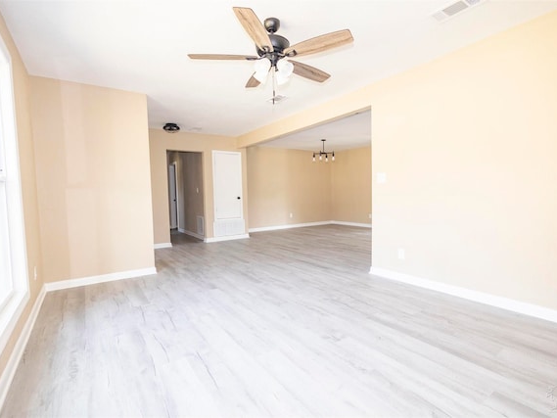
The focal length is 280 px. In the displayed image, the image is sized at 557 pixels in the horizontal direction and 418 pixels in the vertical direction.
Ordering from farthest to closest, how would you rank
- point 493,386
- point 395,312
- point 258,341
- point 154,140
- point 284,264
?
point 154,140
point 284,264
point 395,312
point 258,341
point 493,386

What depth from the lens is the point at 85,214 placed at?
3.69 m

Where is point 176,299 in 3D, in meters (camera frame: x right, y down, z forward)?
(-1.08, 0.96, 3.07)

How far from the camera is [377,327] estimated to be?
7.53ft

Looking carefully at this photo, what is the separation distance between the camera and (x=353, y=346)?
6.64 feet

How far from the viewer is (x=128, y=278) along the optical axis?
391 cm

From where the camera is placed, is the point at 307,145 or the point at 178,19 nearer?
the point at 178,19

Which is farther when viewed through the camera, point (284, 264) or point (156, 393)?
point (284, 264)

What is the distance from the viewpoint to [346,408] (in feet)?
4.70

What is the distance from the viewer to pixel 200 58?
2294 millimetres

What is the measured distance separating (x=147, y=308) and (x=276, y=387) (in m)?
1.74

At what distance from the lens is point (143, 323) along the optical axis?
249 cm

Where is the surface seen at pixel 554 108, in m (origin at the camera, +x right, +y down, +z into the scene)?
(2.25, -0.82, 2.23)

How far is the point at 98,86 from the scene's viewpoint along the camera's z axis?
12.2 feet

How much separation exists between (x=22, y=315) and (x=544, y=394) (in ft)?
11.5

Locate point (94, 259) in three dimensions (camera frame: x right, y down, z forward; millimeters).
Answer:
(-2370, 657, 3742)

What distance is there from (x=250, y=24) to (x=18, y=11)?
1805 millimetres

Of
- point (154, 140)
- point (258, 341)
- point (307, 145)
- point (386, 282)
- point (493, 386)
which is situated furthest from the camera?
point (307, 145)

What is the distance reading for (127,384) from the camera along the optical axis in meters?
1.69

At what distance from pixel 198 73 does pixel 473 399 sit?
12.1 feet

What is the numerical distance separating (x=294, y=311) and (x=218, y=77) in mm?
2765

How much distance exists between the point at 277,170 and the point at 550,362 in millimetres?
7461

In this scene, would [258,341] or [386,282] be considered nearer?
[258,341]
